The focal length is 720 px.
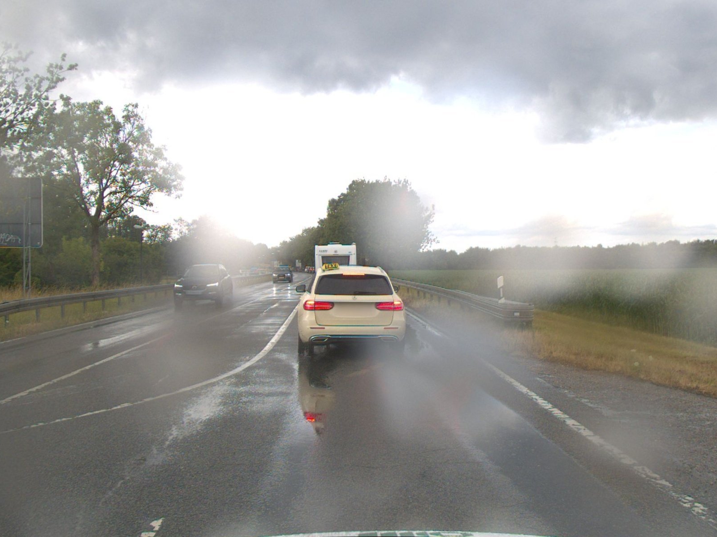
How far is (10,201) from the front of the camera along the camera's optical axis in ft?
97.5

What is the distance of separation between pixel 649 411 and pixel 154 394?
5.66 m

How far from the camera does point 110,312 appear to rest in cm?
2565

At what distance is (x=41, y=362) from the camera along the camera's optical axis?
12017mm

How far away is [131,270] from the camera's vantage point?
74682 millimetres

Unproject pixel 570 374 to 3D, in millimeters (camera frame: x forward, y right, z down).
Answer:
(10289, 3033, 1453)

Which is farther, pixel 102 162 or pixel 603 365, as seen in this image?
pixel 102 162

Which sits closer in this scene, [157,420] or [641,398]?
[157,420]

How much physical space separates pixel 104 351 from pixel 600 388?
29.4 ft

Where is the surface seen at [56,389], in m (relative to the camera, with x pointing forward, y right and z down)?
(9.47, -3.90, 1.49)

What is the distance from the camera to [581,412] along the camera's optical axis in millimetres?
7611

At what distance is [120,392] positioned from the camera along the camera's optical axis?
901cm

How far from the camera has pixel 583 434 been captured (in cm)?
659

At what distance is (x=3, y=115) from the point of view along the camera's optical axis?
27836 millimetres

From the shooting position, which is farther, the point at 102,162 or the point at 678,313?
the point at 102,162

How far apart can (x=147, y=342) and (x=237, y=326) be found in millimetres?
3843

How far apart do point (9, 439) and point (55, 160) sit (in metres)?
38.2

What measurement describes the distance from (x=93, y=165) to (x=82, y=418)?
35.4 meters

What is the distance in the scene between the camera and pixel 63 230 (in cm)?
5895

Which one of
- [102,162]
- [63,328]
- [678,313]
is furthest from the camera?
[102,162]

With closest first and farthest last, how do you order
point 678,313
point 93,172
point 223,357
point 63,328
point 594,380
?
point 594,380
point 223,357
point 63,328
point 678,313
point 93,172

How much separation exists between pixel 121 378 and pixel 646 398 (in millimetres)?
6902

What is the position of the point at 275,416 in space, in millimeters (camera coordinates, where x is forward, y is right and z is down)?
(7412, -848, 1443)
